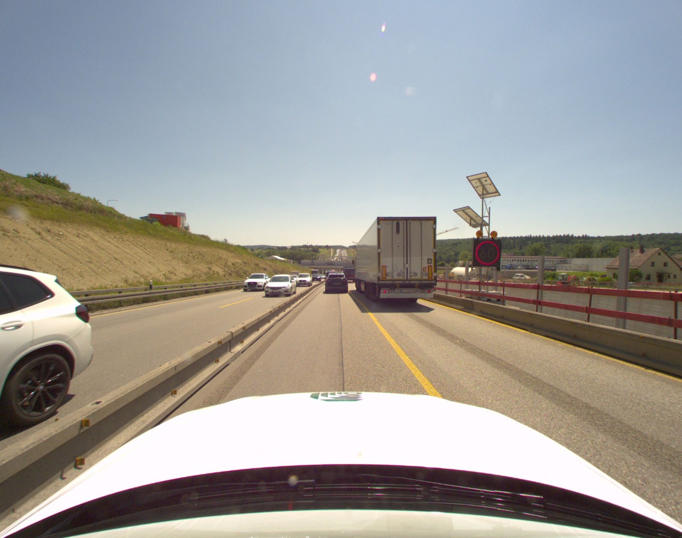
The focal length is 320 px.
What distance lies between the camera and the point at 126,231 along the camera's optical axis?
32.0 meters

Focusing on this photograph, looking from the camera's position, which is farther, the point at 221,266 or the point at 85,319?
the point at 221,266

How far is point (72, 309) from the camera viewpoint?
370 cm

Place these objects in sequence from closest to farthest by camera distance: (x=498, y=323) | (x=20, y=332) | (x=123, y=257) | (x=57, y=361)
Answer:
(x=20, y=332) → (x=57, y=361) → (x=498, y=323) → (x=123, y=257)

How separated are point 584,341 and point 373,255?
990 cm

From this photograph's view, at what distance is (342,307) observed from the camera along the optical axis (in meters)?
14.3

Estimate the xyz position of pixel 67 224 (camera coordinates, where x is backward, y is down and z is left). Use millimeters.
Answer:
(-24448, -3476, 21585)

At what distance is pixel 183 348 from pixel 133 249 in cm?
2779

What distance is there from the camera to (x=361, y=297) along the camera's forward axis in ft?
66.7

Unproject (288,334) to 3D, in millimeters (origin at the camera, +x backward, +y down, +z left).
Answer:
(-7970, 1628, 1334)

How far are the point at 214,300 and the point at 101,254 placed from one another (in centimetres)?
1187

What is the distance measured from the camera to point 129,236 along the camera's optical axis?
31.6 m

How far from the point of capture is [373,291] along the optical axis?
16281 mm

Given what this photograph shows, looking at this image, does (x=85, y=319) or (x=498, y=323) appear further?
(x=498, y=323)

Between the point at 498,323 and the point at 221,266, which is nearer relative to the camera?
the point at 498,323

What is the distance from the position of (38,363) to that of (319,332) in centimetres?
564

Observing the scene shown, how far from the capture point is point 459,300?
44.1ft

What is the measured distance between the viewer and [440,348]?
6.41 m

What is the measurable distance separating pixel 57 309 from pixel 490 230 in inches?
662

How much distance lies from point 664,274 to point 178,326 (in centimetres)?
9663

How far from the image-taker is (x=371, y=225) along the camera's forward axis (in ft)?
52.4

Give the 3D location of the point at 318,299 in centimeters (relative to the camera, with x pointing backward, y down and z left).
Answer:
(-1900, 180, 140)

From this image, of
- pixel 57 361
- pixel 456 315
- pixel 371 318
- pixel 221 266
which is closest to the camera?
pixel 57 361
